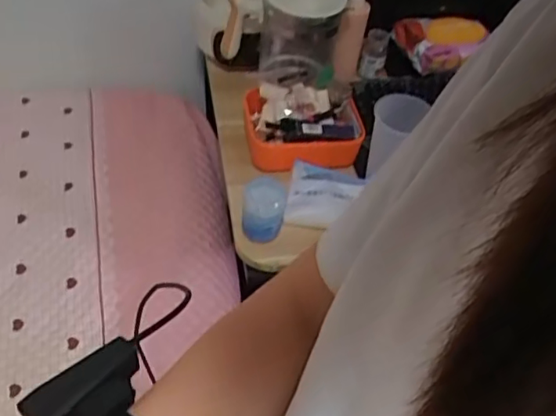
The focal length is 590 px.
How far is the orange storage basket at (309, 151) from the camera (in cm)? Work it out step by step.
Opposite edges: (244, 128), (364, 128)
True span ≈ 18.6 cm
Apparent span = 364 - 244 = 120 px
Depth = focal length · true span / apparent span = 590 · 18.6 / 120 = 91.5 cm
